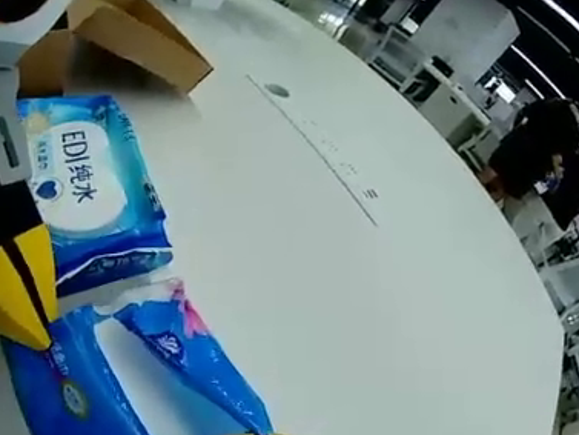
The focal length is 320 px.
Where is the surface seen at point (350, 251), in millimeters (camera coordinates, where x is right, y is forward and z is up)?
(59, 306, -31)

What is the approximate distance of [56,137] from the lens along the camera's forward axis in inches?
7.31

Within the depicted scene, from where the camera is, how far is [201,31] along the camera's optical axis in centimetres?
53.2

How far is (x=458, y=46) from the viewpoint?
13.934ft

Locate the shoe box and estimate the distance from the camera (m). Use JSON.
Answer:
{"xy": [117, 34], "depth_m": 0.220}

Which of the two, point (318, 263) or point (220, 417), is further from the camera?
point (318, 263)

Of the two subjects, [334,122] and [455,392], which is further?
[334,122]

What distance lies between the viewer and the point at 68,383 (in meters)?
0.10

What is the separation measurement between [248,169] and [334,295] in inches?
5.63

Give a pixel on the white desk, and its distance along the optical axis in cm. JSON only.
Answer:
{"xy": [369, 302], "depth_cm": 27.5}

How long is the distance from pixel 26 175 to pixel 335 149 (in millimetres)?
371

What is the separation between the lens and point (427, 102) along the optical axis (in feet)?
9.10

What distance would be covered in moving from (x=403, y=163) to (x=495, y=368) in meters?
0.35

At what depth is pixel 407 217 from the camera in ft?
1.35

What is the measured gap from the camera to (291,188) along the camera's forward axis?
32.3 centimetres

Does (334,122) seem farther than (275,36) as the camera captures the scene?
No

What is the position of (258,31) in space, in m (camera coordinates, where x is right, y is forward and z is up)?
(-0.060, 0.682, 0.448)

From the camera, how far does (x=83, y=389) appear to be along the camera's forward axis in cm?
9.5

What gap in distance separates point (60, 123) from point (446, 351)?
1.337 ft
